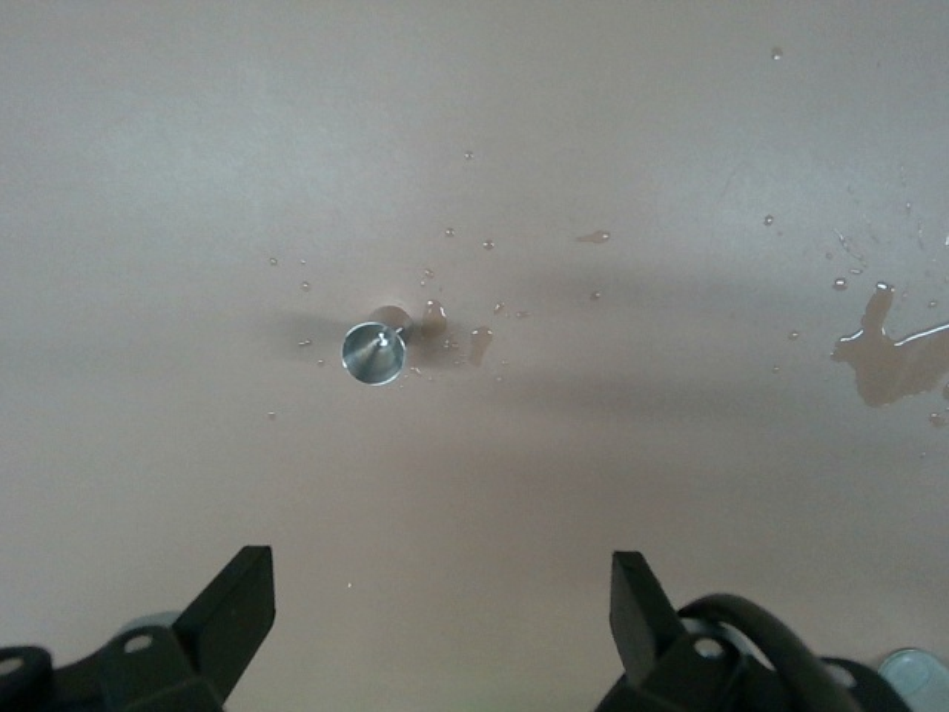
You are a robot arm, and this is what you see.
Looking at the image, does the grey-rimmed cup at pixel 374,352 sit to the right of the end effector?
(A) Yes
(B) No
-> B
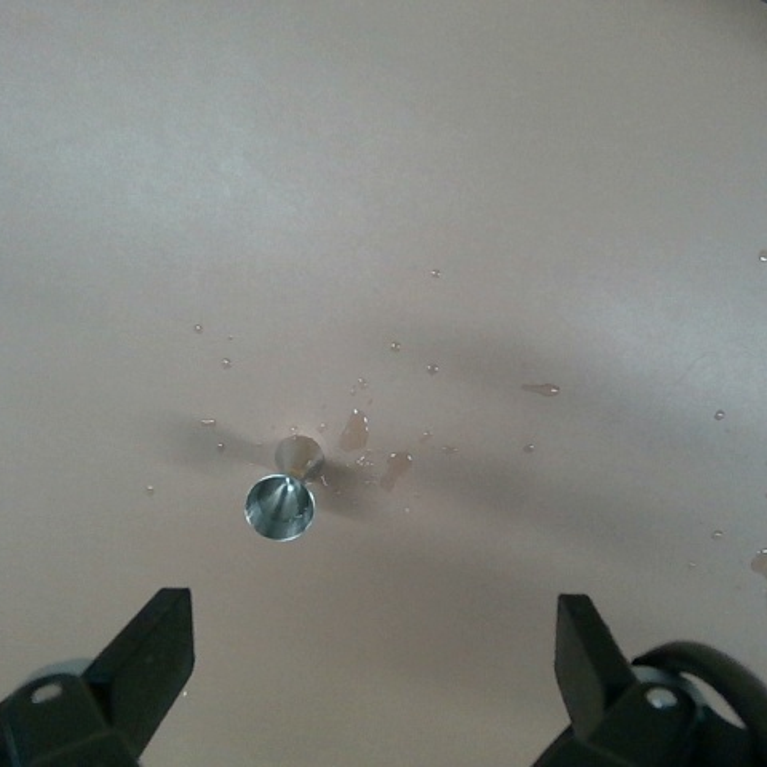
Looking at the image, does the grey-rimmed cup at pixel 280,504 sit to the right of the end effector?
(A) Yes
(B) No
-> B
